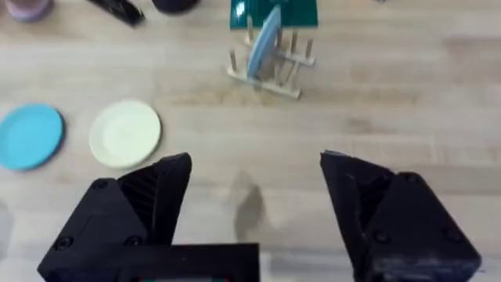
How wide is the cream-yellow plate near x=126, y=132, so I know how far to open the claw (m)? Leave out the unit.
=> 0.117
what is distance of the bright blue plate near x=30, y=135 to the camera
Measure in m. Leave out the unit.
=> 0.467
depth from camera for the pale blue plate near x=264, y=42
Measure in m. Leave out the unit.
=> 0.387
